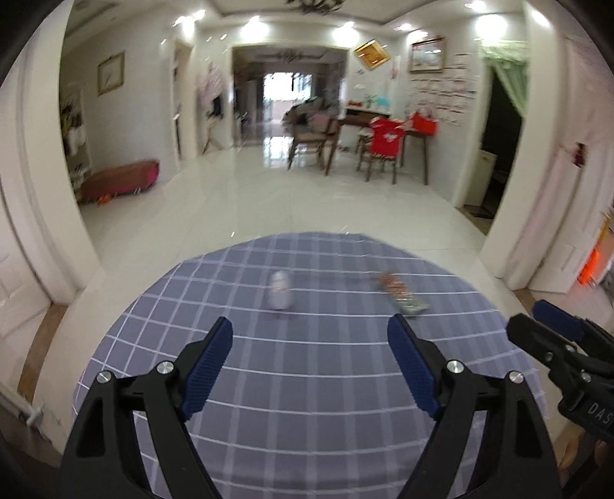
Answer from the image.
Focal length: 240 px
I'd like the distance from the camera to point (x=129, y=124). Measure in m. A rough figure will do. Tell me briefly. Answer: 1.9 meters, roughly.
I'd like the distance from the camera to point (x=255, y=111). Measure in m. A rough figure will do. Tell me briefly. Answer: 4.2 meters, roughly.
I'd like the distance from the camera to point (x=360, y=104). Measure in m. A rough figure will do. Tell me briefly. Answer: 3.4 meters, roughly.
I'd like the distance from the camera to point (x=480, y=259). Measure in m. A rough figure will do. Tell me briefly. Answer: 1.6 meters, roughly.
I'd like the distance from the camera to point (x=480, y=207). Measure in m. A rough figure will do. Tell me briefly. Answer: 2.4 meters, roughly.
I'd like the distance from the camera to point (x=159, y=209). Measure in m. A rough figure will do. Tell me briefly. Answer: 1.9 meters, roughly.
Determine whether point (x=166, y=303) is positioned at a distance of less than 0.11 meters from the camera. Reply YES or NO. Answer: NO.
